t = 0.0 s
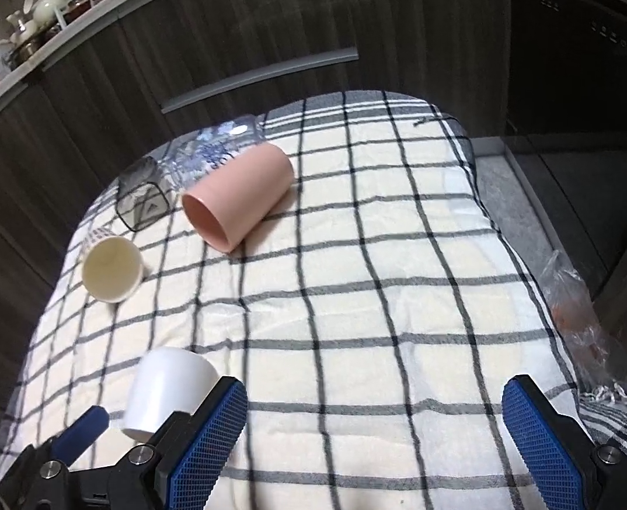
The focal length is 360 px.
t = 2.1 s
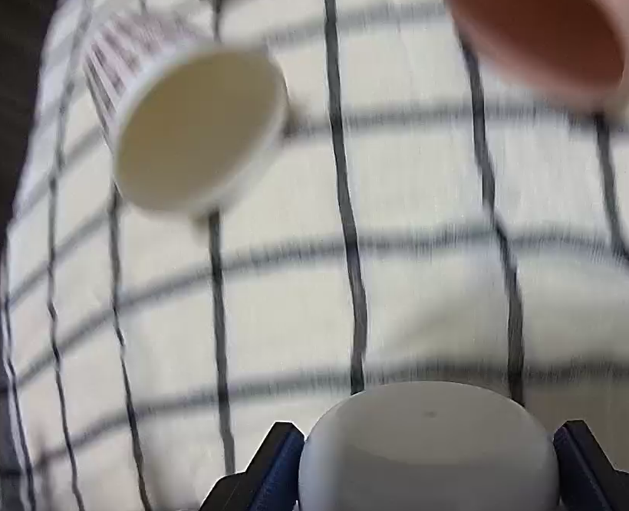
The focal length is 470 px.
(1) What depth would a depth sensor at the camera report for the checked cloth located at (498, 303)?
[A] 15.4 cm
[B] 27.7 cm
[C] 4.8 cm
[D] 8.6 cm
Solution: A
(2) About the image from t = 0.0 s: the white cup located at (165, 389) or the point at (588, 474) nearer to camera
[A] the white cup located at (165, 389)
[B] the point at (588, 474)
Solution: B
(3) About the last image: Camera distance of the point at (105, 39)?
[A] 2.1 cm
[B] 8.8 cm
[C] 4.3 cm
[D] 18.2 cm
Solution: D
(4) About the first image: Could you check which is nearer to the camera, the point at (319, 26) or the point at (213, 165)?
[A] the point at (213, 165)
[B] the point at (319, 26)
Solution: A
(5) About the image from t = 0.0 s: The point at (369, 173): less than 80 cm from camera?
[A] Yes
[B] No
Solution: A
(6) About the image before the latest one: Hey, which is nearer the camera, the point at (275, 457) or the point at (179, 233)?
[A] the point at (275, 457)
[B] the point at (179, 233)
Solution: A
